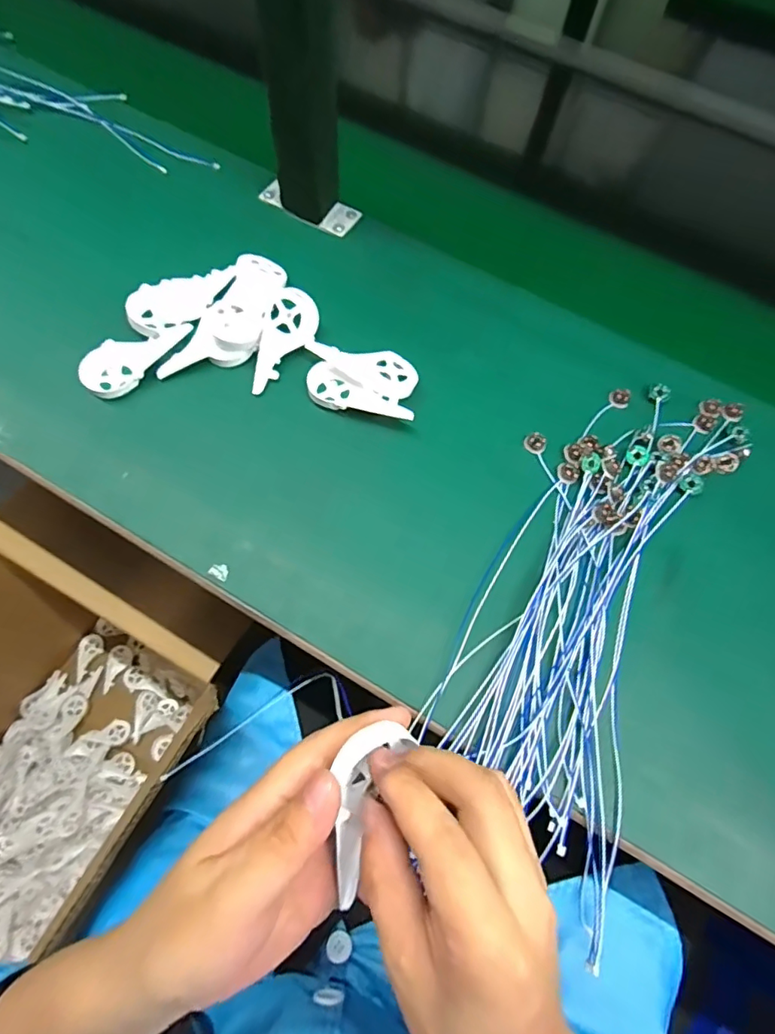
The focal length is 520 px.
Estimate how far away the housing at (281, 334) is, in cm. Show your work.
Endpoints: (293, 287), (259, 395)
Physical span ≈ 9.8 cm
Span in pixels = √((293 − 259)² + (395 − 287)²) = 113 px
Distance = focal length × physical span / span in pixels = 520 × 9.8 / 113 = 45.1 cm
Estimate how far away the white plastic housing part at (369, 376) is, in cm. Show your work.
Endpoints: (308, 373), (418, 380)
Physical span ≈ 9.3 cm
Span in pixels = √((418 − 308)² + (380 − 373)²) = 110 px
Distance = focal length × physical span / span in pixels = 520 × 9.3 / 110 = 44.0 cm
